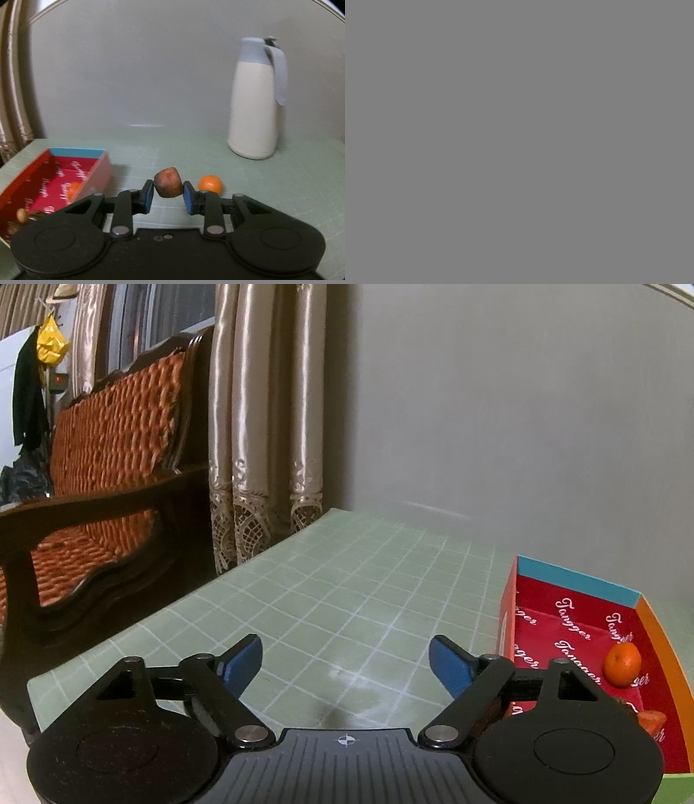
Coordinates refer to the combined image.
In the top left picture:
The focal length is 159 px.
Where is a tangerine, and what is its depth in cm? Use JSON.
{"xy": [210, 185], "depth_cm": 22.5}
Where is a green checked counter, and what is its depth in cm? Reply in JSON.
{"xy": [280, 183], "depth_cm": 24.7}
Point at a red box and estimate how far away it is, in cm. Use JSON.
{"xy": [94, 172], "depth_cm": 22.4}
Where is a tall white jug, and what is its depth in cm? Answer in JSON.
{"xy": [255, 101], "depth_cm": 27.0}
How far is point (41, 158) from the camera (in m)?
0.26
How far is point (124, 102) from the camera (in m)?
0.44
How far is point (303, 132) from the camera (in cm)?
39.6
